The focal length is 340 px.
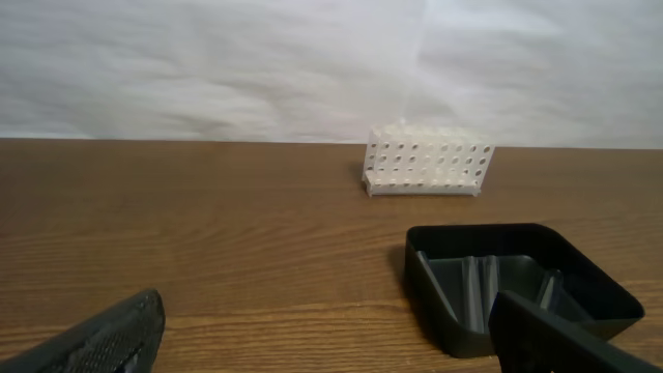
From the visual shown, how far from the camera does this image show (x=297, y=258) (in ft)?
1.205

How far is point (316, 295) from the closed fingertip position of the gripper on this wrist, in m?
0.237

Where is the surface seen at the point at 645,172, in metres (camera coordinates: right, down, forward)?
(0.641, -0.030, 0.665)

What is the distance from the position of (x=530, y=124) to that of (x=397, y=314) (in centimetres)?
58.7

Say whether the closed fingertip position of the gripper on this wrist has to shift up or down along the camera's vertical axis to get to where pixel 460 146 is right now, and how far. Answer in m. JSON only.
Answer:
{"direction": "up", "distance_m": 0.095}

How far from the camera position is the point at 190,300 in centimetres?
30.6

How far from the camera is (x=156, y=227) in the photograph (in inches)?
15.57

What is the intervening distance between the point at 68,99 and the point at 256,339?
536 millimetres

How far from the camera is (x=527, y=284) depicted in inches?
14.20

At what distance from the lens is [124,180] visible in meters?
0.478

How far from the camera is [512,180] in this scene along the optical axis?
581 mm

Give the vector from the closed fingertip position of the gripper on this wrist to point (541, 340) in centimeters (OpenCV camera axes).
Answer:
(4.8, -0.2, -2.3)

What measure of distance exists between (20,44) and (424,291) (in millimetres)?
670

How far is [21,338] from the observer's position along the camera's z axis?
0.863ft

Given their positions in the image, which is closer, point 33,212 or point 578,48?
point 33,212

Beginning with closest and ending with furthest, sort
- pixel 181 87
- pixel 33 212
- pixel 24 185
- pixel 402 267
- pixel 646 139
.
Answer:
pixel 402 267 < pixel 33 212 < pixel 24 185 < pixel 181 87 < pixel 646 139

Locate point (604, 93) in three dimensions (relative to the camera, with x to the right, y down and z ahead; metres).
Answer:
(0.576, -0.194, 0.685)

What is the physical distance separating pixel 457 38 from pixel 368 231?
1.311ft

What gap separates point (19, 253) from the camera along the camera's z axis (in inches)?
13.49

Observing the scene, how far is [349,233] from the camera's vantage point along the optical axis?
0.415 metres

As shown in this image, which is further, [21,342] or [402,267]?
[402,267]

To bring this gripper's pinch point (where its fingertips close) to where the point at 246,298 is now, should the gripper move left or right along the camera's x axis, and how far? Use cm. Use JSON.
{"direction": "left", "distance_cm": 7.4}

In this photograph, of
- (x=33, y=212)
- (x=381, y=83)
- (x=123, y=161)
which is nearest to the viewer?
(x=33, y=212)

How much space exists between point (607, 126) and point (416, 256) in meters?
0.700

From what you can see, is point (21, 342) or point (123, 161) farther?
point (123, 161)

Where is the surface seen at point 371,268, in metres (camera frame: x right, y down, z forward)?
(0.050, 0.088, 0.362)

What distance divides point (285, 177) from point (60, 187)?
1.009ft
